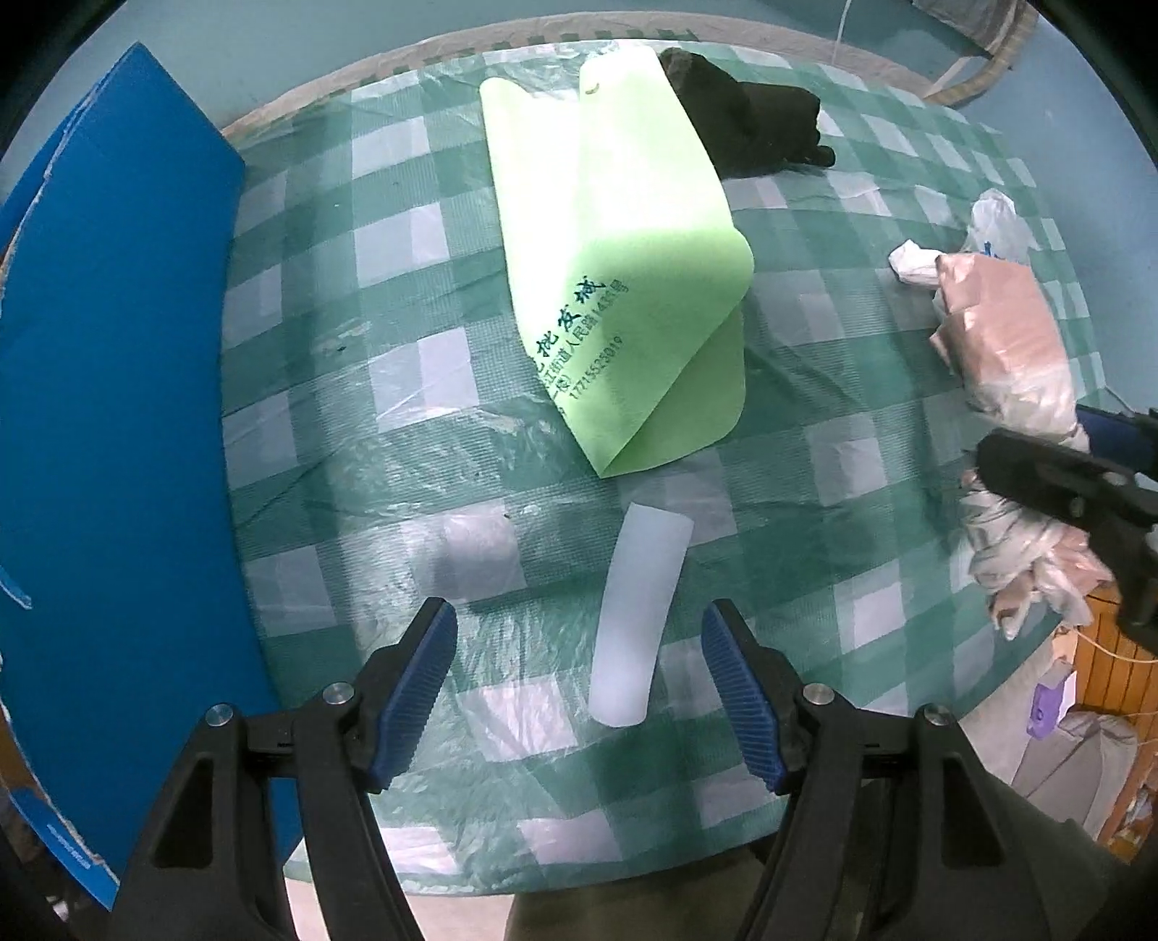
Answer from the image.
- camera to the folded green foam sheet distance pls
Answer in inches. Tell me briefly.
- Roughly 4.4 inches from the viewpoint.
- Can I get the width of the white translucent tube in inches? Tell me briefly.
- 0.8 inches or so.
